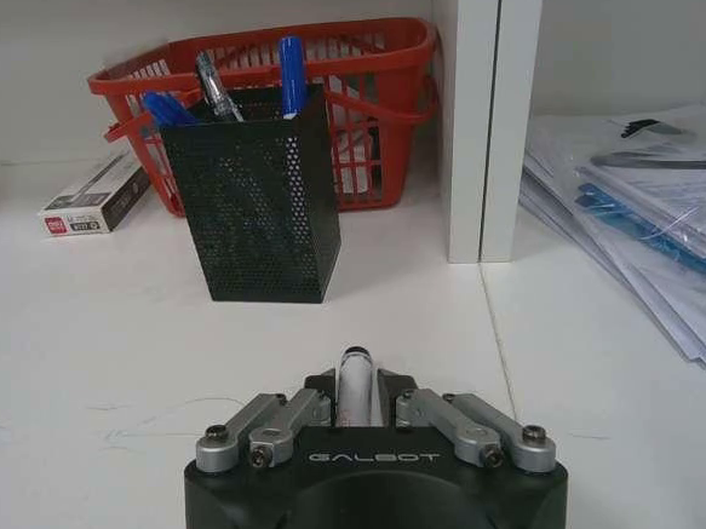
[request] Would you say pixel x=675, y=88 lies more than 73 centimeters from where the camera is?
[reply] No
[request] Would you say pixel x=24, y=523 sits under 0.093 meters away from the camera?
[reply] No
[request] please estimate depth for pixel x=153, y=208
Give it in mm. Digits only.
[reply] 410
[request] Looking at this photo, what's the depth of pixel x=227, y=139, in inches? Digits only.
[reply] 9.1
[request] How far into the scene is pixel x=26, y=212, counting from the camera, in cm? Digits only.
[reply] 42.8
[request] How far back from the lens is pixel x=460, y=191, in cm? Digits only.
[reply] 27.6
